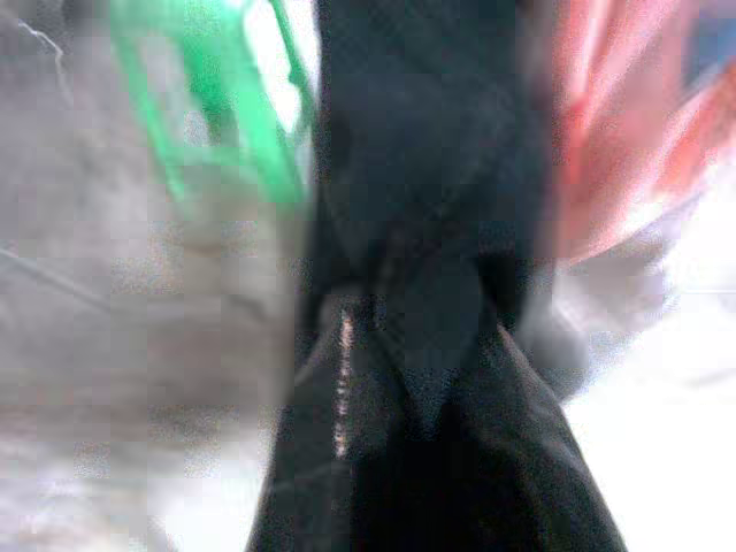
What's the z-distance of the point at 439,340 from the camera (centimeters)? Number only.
6.2
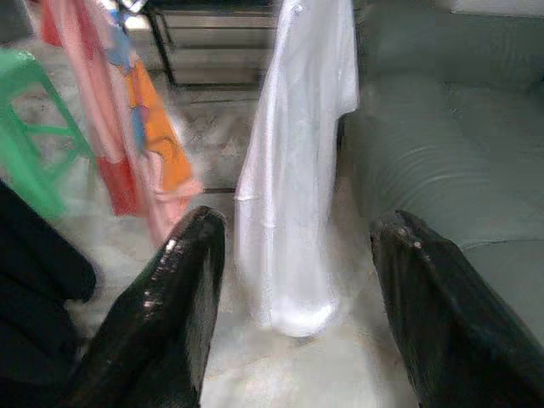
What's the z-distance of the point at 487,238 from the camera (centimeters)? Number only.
51.6
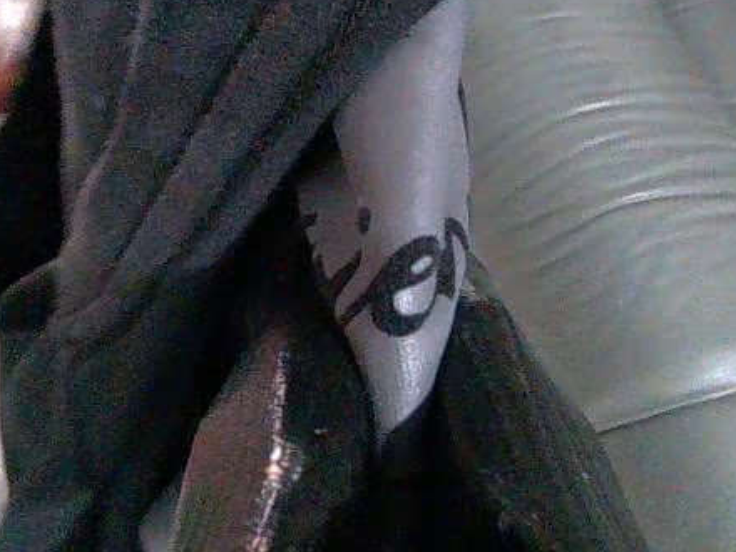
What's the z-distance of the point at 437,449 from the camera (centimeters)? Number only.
6.5
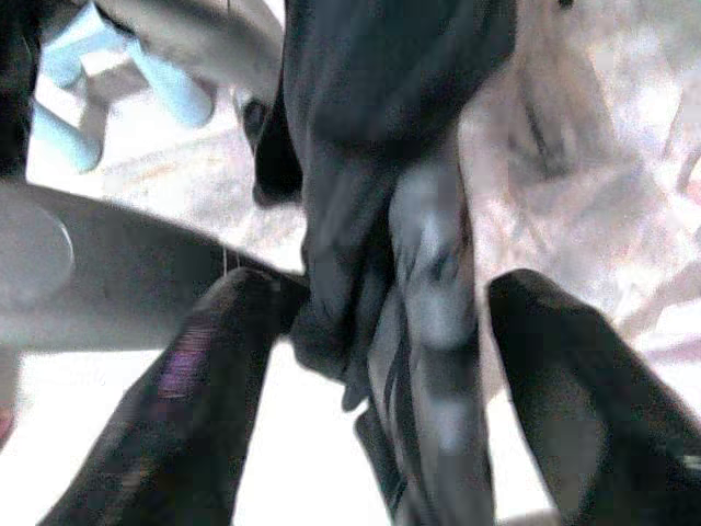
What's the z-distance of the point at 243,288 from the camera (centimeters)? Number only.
8.9
